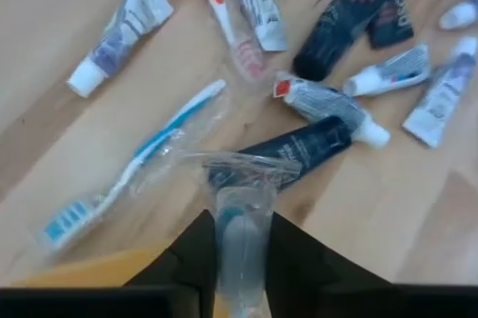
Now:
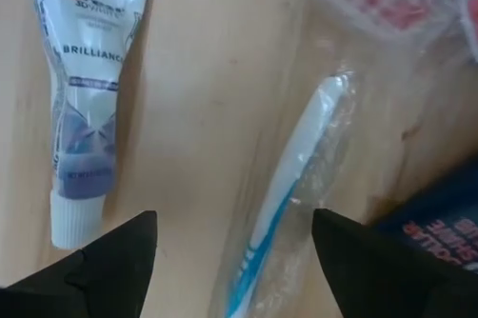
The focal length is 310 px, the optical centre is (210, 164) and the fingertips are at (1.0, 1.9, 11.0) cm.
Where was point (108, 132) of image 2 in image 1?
[126, 50]
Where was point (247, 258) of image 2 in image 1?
[153, 136]
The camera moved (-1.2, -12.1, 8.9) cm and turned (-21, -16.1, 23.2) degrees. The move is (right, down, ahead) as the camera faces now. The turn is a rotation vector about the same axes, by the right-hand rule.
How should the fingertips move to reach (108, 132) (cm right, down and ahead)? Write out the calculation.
Match in image 1: (126, 50)
Lens distortion: small
Corrected for the turn = (126, 50) rotated by (21, 16.1, -23.2) degrees = (138, -56)
Disparity in y = -56 − 132 = -188 px
Pixels from centre = -56 − 164 = -220 px
Depth = (focal length × move down − pixels from centre × move ahead) / disparity = (310 × (-12.1) − (-220) × 8.9) / (-188) = (-3751 − (-1958)) / (-188) = -1793 / (-188) = 9.5 cm
Right of the camera = (x − centre x) × depth / focal length = (108 − 210) × 9.5 / 310 = -3.1 cm
Down from the camera = (y − centre y) × depth / focal length = (132 − 164) × 9.5 / 310 = -1.0 cm
Offset = (right, down, depth) − fingertips = (-3.1, -1.0, 9.5) − (1.0, 1.9, 11.0) = (-4.1, -2.9, -1.5) cm
Would the fingertips close on that exact spot? no
